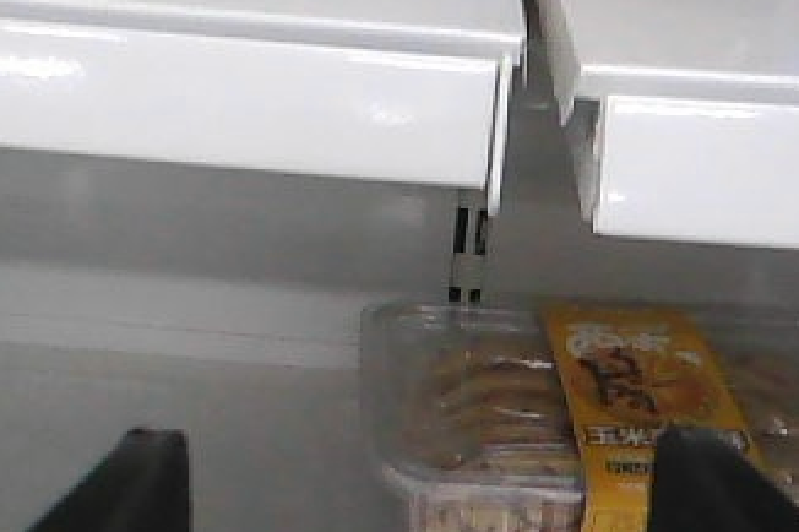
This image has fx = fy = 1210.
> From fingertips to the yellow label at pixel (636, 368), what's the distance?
43.4 cm
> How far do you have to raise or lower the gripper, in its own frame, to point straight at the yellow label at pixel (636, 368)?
19.0 cm down
